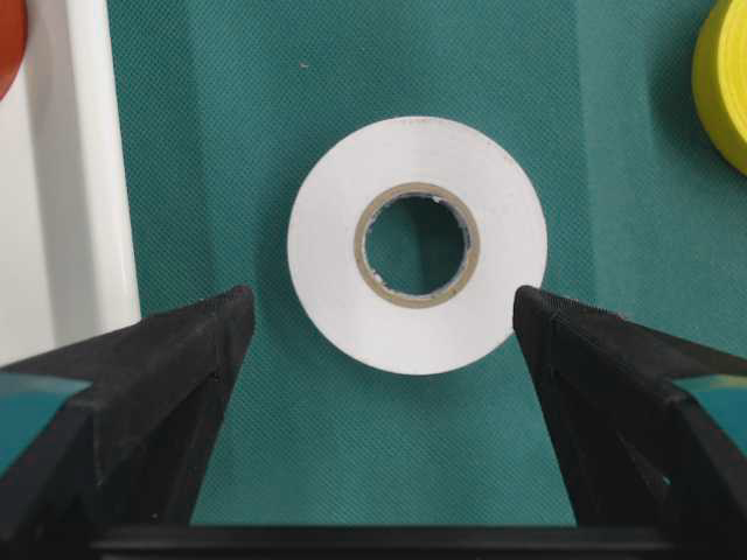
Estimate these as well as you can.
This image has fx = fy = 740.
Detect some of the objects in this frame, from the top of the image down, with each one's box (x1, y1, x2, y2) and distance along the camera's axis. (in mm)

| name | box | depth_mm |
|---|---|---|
| yellow tape roll | [693, 0, 747, 175] | 215 |
| white tray | [0, 0, 140, 365] | 235 |
| white tape roll | [288, 117, 547, 374] | 218 |

